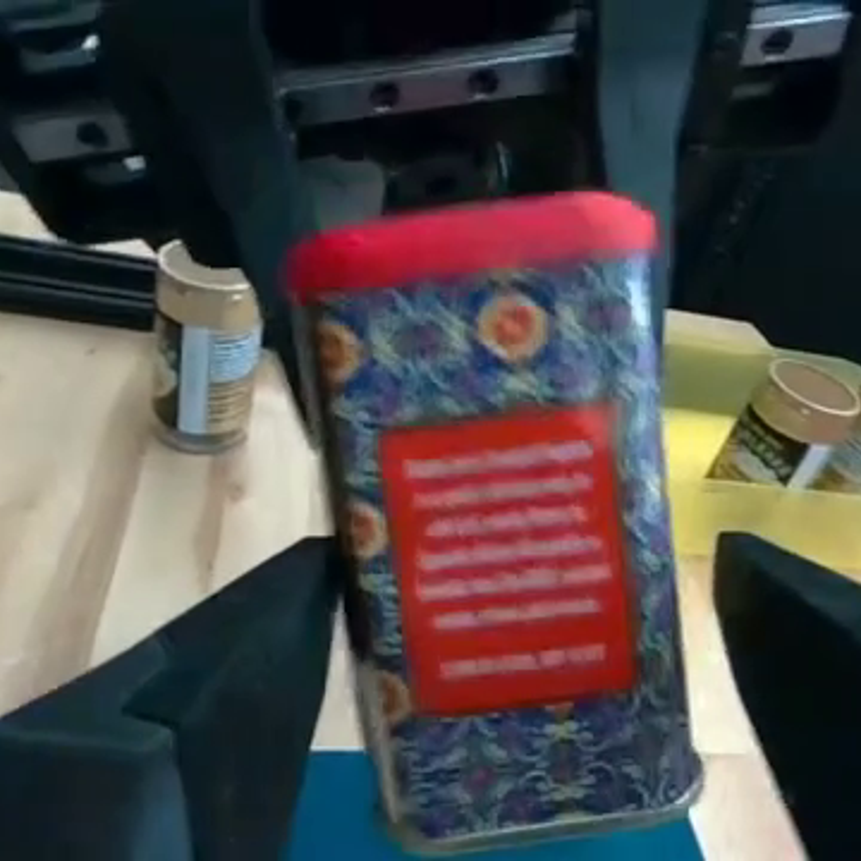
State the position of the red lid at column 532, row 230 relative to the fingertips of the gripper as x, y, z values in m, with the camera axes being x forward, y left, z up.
(-0.016, 0.000, 0.043)

